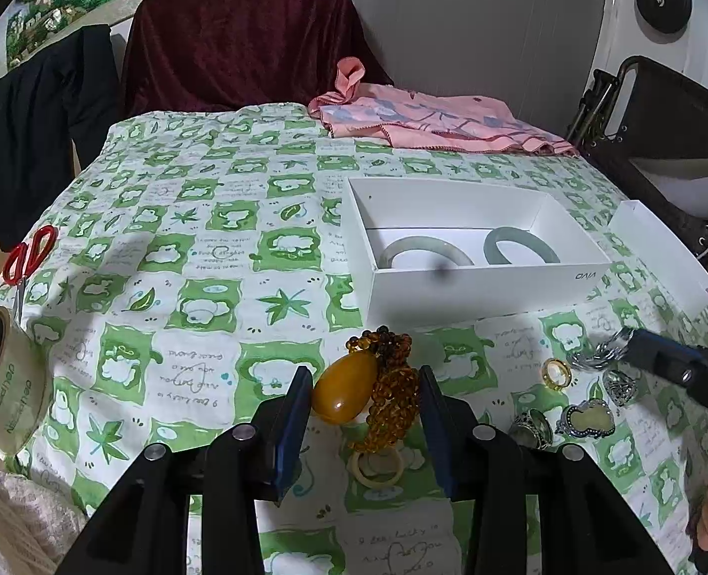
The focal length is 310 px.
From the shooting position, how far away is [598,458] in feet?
0.370

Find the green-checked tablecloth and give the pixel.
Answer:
(189, 256)

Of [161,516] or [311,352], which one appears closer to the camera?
[161,516]

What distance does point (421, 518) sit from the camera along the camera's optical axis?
0.101m

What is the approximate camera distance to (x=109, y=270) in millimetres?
183

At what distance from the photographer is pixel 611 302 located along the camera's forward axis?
0.200 metres

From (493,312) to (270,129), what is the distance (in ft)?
1.239

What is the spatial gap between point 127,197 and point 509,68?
0.912 m

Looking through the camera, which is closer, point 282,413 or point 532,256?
point 282,413

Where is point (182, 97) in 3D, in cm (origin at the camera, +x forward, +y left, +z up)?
(43.3, 32.8, 36.1)

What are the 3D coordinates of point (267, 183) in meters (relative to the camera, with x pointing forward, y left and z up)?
(0.274, 0.083, 0.099)

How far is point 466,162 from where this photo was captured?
13.94 inches

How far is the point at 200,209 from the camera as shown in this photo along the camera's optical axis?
0.240m

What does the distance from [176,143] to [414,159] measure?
1.112 feet

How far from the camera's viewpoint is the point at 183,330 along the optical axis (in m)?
0.155

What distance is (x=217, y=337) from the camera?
0.510 feet

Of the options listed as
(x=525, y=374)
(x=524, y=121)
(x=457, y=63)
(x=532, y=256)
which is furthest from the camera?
(x=524, y=121)

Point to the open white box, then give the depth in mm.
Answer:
(469, 277), 150 mm

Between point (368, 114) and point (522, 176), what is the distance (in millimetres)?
243
